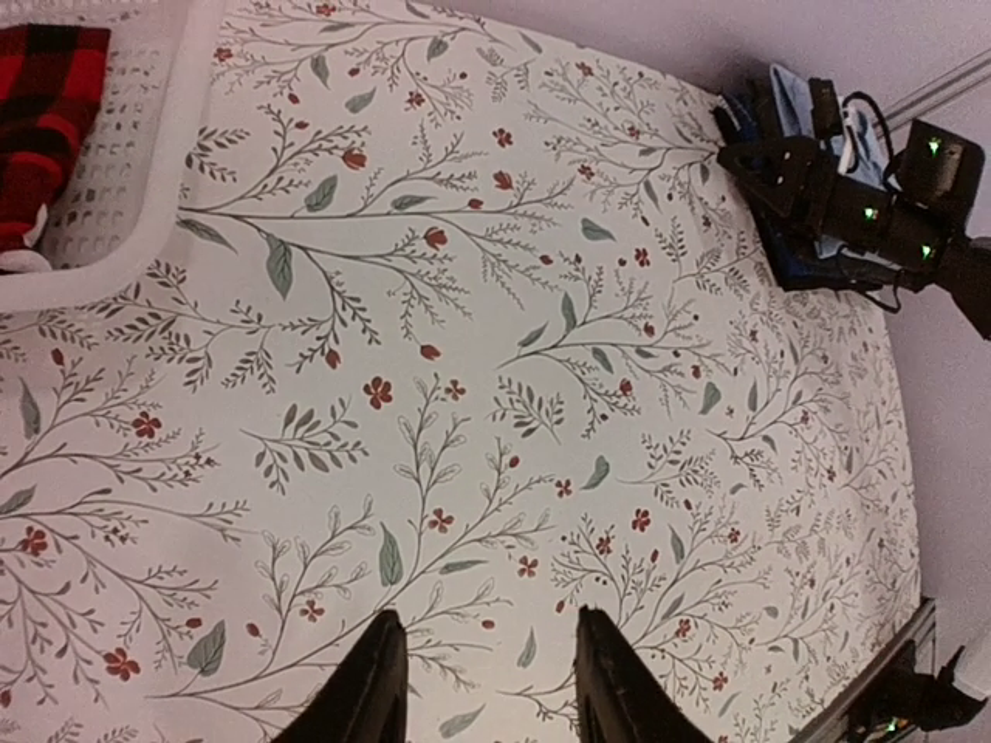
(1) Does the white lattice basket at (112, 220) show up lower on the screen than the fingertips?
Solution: no
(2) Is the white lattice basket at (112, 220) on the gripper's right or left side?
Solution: left
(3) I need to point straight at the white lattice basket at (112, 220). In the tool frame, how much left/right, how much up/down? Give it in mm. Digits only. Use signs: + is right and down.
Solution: -211, -58
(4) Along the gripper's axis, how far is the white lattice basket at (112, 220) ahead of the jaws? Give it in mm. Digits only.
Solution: 183
